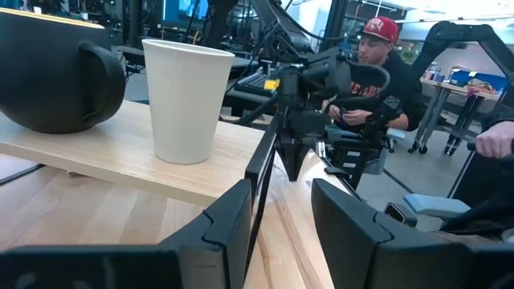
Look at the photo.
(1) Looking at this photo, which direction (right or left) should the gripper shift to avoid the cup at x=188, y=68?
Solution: right
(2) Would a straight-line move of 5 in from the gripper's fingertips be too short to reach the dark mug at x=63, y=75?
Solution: Yep.
